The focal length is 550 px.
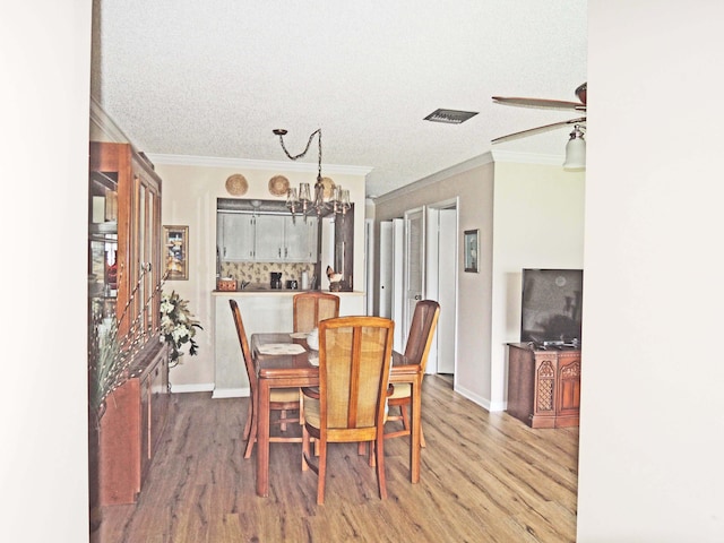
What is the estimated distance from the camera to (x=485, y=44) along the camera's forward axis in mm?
2676

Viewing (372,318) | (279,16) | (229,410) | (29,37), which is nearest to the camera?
(29,37)

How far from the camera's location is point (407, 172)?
20.8 feet

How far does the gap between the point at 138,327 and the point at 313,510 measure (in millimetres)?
1597

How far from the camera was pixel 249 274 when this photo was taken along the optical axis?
8008mm

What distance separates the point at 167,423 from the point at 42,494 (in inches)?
156

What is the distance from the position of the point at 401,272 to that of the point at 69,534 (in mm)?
6786

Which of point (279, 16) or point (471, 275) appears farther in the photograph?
point (471, 275)

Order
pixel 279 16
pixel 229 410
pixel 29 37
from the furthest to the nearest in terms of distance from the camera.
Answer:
pixel 229 410
pixel 279 16
pixel 29 37

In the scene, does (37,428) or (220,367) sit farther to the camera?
(220,367)

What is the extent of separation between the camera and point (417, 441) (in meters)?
3.45

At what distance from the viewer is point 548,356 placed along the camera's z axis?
186 inches

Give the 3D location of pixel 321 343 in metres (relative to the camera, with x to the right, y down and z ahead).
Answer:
(-0.22, 0.39, 2.97)

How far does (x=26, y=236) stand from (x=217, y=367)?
493 centimetres

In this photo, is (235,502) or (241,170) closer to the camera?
(235,502)

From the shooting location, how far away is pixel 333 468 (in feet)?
12.1

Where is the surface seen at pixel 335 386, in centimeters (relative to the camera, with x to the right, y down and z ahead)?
(-15, 64, 309)

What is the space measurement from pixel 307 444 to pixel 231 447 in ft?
2.74

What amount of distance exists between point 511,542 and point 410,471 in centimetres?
91

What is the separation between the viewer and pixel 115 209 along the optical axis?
3086 mm

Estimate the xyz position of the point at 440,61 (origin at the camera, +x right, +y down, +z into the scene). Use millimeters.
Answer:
(416, -1111, 2922)

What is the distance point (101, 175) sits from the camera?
3.03 metres

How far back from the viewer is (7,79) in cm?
80
